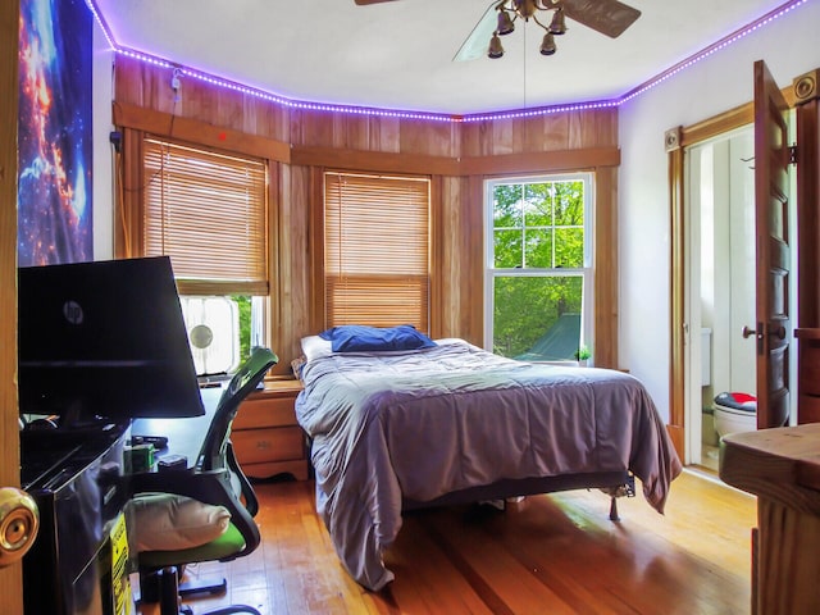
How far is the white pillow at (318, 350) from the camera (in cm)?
342.8
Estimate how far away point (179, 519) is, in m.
1.288
